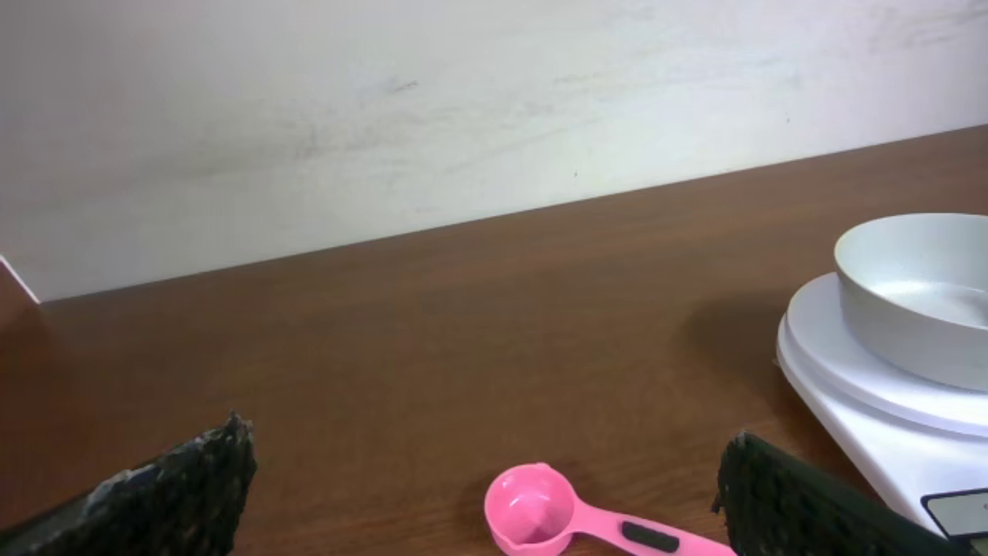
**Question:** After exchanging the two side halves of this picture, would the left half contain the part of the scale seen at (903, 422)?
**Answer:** yes

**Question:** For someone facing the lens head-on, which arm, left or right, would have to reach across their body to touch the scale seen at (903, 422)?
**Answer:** right

